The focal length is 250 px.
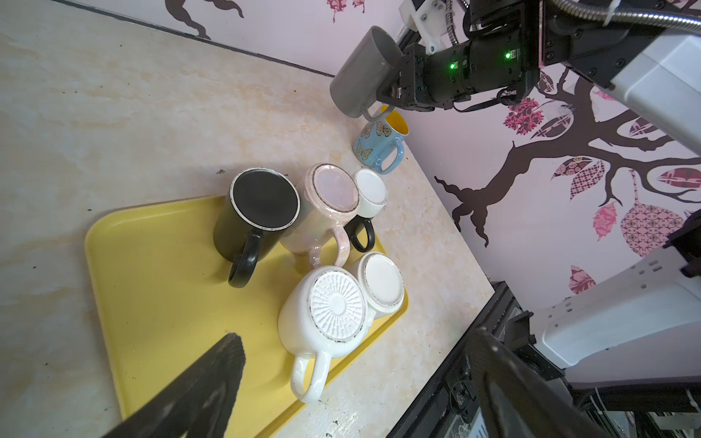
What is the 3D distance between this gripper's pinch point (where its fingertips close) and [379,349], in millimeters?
327

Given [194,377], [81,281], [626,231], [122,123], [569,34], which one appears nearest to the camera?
[194,377]

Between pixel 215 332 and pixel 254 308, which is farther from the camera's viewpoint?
pixel 254 308

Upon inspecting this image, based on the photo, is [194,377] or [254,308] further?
[254,308]

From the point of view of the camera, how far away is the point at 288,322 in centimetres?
27.9

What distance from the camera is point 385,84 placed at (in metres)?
0.375

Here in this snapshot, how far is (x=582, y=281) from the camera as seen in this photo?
591 mm

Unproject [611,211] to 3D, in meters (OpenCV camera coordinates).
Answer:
(0.564, 0.007, 0.538)

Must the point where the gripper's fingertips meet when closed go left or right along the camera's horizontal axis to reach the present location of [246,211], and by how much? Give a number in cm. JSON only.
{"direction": "left", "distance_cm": 11.4}

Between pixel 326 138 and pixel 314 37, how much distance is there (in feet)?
0.947

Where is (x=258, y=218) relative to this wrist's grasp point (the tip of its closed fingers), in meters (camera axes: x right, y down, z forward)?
(-0.103, -0.041, 0.170)

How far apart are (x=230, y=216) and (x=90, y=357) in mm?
159

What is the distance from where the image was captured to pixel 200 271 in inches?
11.52

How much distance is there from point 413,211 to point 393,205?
66 mm

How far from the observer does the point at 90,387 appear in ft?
0.684

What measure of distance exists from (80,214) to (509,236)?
843 millimetres

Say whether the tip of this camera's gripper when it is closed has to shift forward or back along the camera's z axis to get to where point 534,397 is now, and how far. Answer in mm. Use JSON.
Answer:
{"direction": "back", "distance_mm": 28}

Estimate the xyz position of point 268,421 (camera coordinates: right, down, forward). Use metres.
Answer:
(-0.093, 0.213, 0.263)

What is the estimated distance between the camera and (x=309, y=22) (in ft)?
2.012

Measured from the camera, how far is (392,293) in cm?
34.1

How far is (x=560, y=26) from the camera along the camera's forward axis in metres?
0.211

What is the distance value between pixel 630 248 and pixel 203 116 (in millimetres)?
880

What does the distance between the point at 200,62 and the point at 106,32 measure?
12.3 centimetres

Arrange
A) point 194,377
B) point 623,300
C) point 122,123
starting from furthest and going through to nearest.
point 122,123 → point 623,300 → point 194,377

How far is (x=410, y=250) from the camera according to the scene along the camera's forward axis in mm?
542

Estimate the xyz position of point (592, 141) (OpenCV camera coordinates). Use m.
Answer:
(0.529, -0.140, 0.544)

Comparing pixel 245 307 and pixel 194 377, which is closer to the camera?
pixel 194 377
